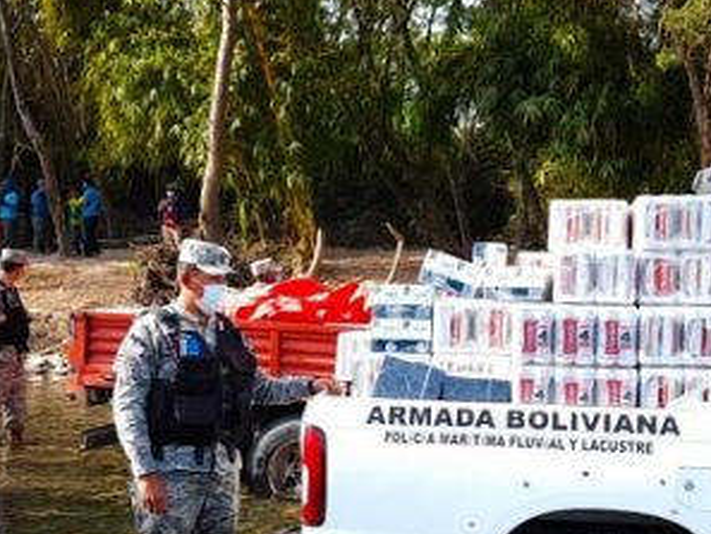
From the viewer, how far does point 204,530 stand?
6.22 metres

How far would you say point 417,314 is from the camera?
5.62 m

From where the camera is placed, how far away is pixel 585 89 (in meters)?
21.8

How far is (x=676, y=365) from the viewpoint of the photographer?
5.22 meters

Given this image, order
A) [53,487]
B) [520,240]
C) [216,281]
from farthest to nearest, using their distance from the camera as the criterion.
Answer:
[520,240] → [53,487] → [216,281]

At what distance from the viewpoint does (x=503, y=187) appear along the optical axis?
2864 centimetres

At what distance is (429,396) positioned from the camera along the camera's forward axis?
5.39m

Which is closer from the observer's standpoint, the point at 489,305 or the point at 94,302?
the point at 489,305

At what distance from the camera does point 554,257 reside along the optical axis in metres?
5.56

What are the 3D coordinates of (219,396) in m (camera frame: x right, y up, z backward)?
(-0.61, -0.58, -6.01)

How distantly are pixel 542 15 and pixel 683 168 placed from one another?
377 centimetres

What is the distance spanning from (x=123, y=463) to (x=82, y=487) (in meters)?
0.96

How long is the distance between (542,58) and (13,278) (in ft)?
42.8

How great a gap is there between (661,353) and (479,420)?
772mm

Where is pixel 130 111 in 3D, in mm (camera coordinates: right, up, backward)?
(-3792, 2618, -22762)

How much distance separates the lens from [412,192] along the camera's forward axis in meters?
26.9

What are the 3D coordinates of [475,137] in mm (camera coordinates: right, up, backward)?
(2203, 2372, -24635)

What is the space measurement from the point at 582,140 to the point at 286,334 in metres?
13.0

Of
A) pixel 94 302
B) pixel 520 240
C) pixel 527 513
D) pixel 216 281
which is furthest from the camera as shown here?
pixel 520 240

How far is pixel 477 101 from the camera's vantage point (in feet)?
74.5

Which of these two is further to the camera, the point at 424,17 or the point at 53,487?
the point at 424,17

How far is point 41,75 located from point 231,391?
2324 cm
